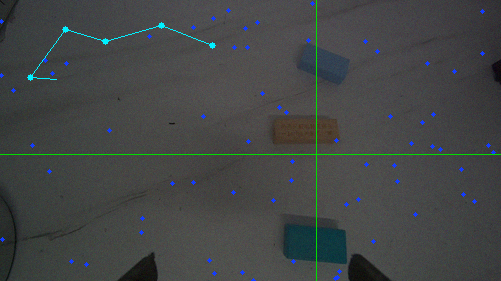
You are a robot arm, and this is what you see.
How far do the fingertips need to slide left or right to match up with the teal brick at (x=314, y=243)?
6.9 cm to the right.
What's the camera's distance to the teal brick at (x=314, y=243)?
It's about 18.8 cm away.
